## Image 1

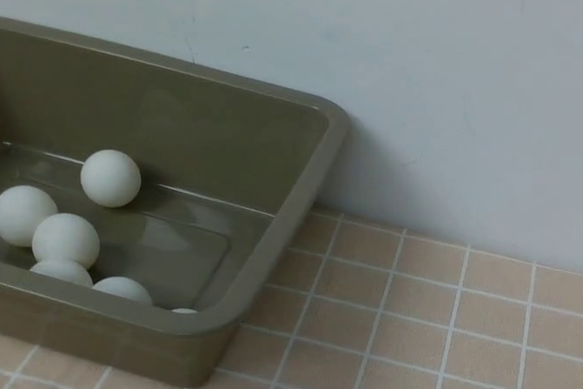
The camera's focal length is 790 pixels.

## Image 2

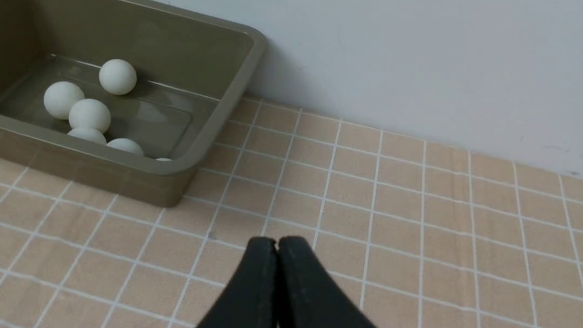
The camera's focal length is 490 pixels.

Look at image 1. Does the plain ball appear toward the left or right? left
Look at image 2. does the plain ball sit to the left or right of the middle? left
